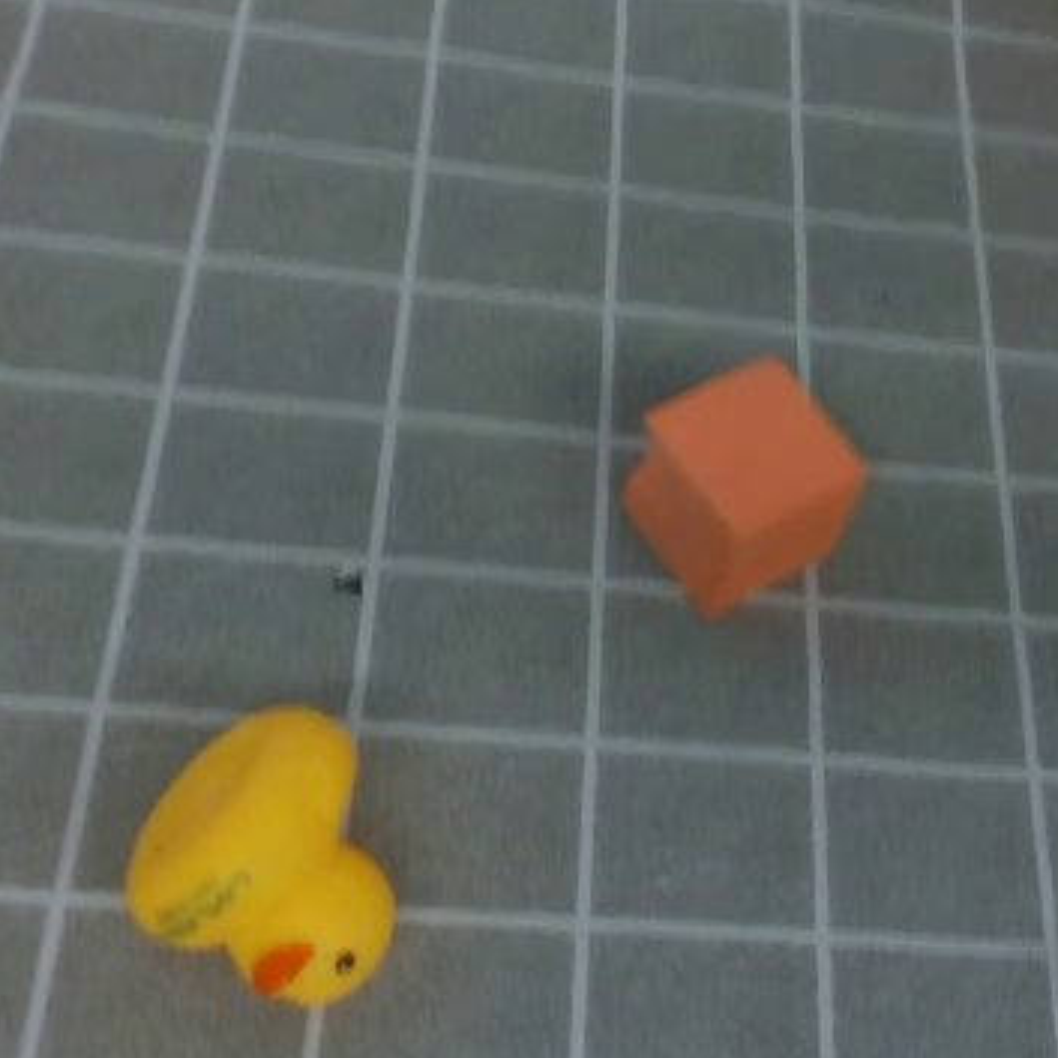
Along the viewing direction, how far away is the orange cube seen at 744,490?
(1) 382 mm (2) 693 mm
(1)
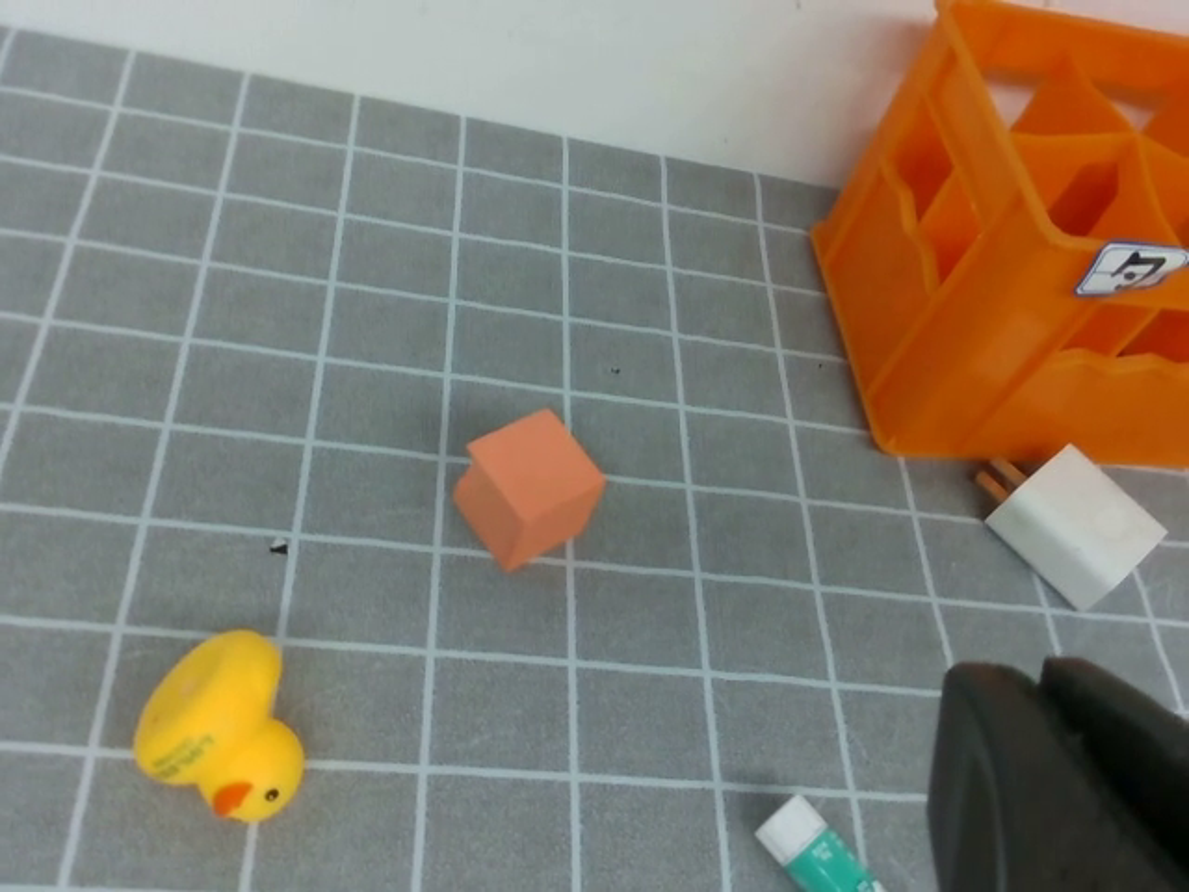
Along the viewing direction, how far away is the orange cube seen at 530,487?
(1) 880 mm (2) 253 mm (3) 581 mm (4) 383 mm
(4)
